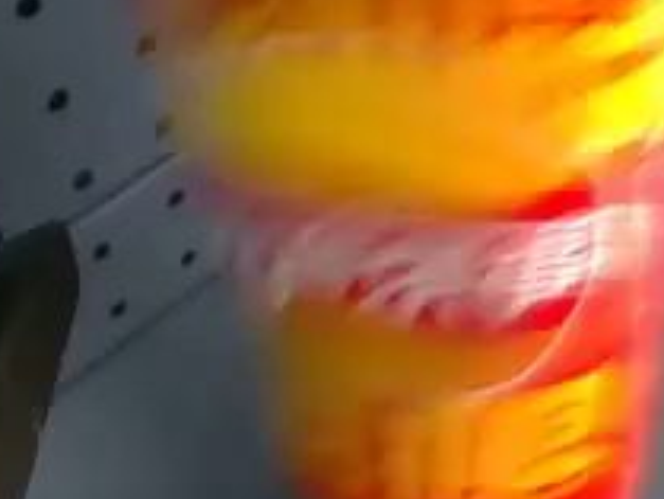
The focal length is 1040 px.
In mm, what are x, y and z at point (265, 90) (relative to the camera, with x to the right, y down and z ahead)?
(-6, -15, 99)

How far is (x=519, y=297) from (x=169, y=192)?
0.632 ft

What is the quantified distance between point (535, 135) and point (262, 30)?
0.087 feet

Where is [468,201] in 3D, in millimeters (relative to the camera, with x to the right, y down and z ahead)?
(14, -4, 101)

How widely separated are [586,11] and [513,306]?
0.116ft

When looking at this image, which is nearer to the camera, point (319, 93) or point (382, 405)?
point (319, 93)

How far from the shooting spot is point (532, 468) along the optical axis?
0.13 metres

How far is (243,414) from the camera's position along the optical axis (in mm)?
279

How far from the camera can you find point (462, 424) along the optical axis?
124 millimetres

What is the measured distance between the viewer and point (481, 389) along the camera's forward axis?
0.12 meters

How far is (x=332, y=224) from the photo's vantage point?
0.11m

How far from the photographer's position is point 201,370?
289 millimetres

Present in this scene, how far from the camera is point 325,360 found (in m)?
0.12

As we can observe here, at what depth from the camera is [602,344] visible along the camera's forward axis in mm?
120

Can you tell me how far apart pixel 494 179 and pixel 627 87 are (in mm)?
15

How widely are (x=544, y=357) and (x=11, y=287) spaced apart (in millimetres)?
59

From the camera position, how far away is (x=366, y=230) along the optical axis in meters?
0.11

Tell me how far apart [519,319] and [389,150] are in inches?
1.05

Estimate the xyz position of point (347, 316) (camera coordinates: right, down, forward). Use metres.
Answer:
(0.002, 0.008, 0.117)
